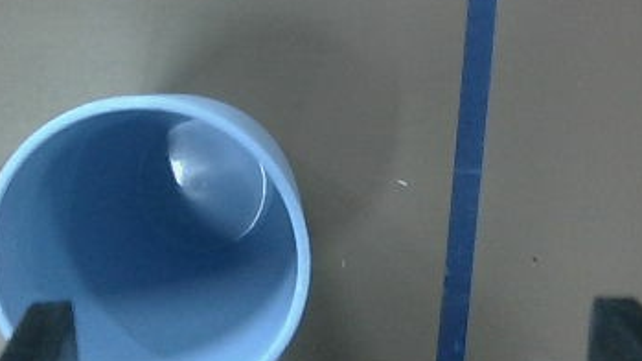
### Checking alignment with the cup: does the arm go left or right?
left

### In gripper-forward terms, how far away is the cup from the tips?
143 mm

